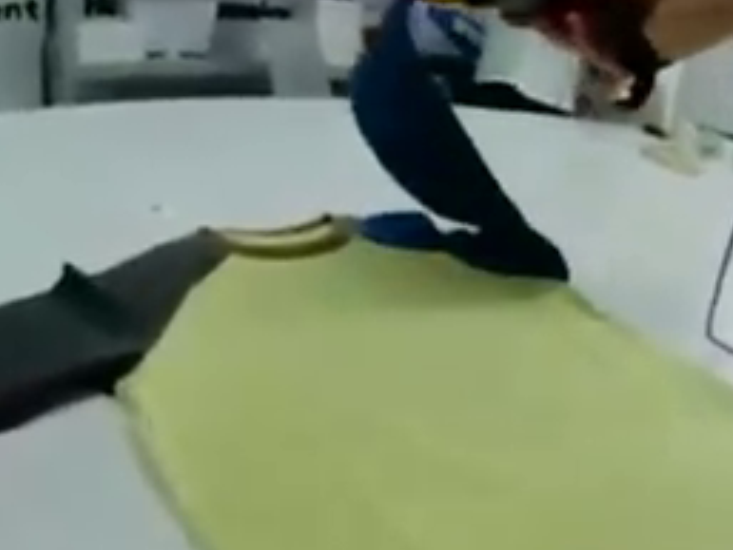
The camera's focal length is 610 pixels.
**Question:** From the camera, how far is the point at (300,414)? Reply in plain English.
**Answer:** That's 297 mm.

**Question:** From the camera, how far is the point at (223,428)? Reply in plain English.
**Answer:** That's 276 mm.

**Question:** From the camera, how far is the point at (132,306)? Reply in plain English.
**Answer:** That's 360 mm.

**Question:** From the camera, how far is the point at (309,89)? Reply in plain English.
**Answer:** That's 2200 mm.

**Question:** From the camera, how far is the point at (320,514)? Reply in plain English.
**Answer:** That's 238 mm.

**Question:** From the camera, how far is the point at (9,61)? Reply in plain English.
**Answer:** That's 2127 mm.

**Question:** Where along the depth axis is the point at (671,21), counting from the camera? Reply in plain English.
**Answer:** I'd estimate 316 mm.

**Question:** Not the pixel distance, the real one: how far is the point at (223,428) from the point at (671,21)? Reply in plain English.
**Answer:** It's about 347 mm.

